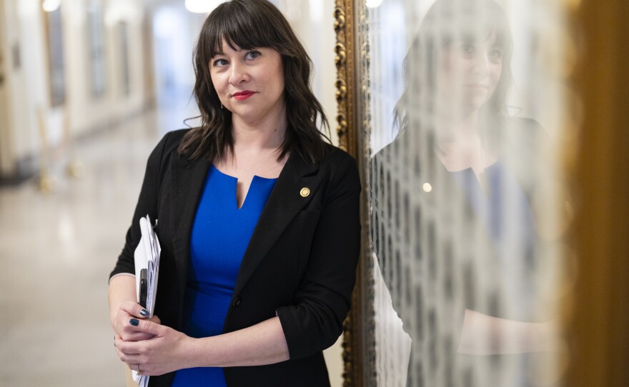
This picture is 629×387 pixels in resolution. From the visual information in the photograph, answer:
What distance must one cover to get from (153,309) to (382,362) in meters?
0.62

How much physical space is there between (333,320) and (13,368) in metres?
3.22

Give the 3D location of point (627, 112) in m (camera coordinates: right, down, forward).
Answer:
(0.30, -0.08, 0.64)

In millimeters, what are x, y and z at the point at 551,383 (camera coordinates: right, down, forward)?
(259, 207, 729)

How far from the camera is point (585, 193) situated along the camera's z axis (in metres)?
0.66

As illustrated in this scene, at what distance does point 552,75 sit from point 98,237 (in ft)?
22.4

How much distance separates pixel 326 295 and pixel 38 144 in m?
9.86

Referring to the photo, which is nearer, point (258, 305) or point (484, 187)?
point (484, 187)

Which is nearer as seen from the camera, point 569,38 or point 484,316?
point 569,38

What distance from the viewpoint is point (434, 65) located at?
1053mm

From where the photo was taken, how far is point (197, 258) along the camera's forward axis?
1.57m

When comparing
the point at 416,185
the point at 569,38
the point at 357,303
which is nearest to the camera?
the point at 569,38

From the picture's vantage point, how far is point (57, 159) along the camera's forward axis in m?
10.4

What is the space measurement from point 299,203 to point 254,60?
1.18ft

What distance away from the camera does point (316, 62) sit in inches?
127

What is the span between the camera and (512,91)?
0.76 meters

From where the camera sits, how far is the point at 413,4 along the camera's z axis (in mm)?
1156

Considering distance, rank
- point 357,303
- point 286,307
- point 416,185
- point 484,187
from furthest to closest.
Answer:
point 357,303 → point 286,307 → point 416,185 → point 484,187

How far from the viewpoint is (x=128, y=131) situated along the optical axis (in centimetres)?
1280

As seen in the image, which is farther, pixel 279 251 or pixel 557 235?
pixel 279 251

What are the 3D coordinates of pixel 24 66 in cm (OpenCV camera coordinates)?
(-435, -190, 1001)

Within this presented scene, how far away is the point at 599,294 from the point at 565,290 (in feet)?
0.13

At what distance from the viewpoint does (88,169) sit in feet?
34.6
